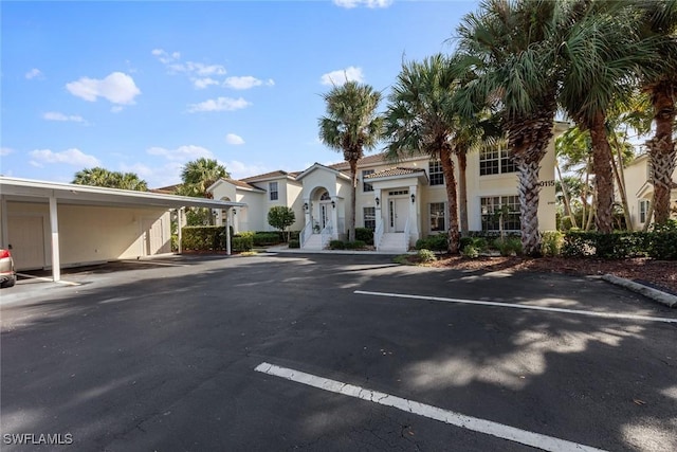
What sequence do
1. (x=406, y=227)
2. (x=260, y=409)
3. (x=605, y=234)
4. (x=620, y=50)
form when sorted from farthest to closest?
(x=406, y=227) > (x=605, y=234) > (x=620, y=50) > (x=260, y=409)

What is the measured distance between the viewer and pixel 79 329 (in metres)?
5.32

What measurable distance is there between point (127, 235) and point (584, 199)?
101ft

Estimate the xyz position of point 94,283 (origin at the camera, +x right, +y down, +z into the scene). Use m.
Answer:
(-8.53, 2.00, 10.09)

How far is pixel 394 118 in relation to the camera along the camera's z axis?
43.6 ft

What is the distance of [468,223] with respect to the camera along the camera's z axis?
17.3 m

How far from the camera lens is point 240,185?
23969 mm

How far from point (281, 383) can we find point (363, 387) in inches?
36.3

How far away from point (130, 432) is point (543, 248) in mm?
13120

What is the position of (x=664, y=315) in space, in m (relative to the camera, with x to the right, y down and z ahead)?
(5.81, 1.60, 5.13)

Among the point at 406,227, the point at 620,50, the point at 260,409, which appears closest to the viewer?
the point at 260,409

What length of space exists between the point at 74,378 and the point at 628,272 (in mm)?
12289

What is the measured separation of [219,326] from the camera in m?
5.24

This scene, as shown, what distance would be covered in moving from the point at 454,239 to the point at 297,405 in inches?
481

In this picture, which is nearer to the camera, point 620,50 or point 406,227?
point 620,50

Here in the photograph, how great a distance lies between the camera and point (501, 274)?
908 centimetres

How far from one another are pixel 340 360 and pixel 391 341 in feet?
3.16

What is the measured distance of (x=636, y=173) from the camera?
2291 cm

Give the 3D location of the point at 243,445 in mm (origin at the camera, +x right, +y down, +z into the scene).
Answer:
(-767, 1774, 2336)

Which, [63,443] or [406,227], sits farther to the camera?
[406,227]

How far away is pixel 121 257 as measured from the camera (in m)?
17.2

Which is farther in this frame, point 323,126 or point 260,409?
point 323,126

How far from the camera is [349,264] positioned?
41.0 feet
